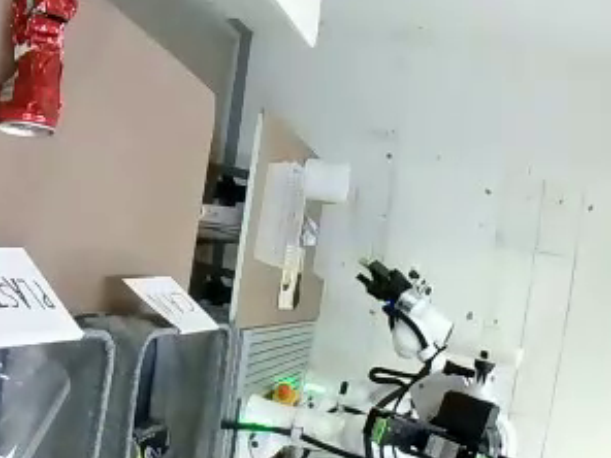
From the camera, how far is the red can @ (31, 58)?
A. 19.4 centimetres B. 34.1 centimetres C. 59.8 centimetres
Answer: C.
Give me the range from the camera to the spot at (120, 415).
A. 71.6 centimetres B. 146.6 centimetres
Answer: A.
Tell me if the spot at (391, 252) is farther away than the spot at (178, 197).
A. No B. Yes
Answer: B.
